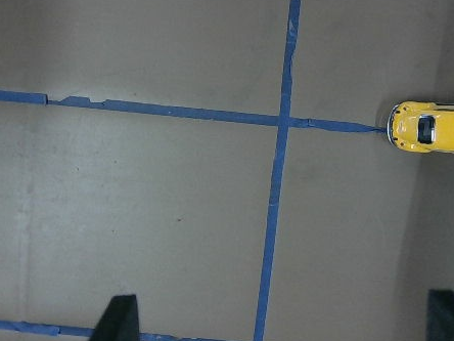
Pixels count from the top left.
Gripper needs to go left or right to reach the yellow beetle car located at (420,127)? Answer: From the hand's current position, the yellow beetle car located at (420,127) is to the right.
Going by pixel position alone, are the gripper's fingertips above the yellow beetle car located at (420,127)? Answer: No.
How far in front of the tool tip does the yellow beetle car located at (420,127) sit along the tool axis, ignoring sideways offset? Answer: The axial distance from the jaws to the yellow beetle car located at (420,127) is 28.5 centimetres.
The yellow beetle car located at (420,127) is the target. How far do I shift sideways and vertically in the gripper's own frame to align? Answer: To line the gripper up with the yellow beetle car located at (420,127) in its own frame, it should move 15.0 centimetres right and 3.1 centimetres up.
